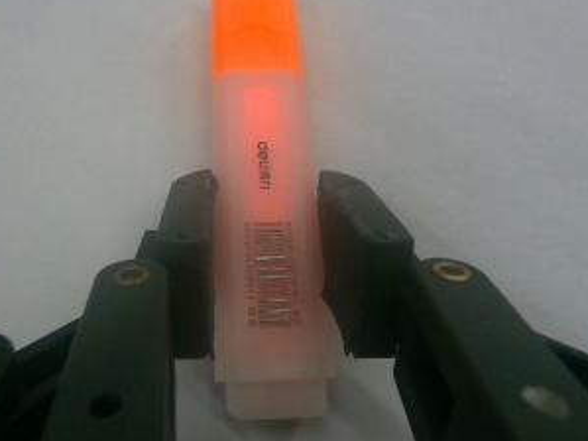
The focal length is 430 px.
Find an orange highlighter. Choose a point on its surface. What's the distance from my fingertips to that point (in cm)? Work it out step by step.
Where the fingertips would meet: pixel (268, 243), depth ≈ 11.2 cm
Orange highlighter: pixel (274, 353), depth ≈ 8.2 cm
Ahead = object depth - fingertip depth = 8.2 - 11.2 = -3.0 cm
Right of the fingertips ≈ -0.1 cm
Down from the fingertips ≈ 1.9 cm
Total distance = sqrt(ahead^2 + right^2 + down^2) = sqrt((-3.0)^2 + (-0.1)^2 + 1.9^2) = 3.6 cm
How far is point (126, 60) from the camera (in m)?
0.131
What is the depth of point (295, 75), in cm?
9.9
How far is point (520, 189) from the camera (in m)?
0.115
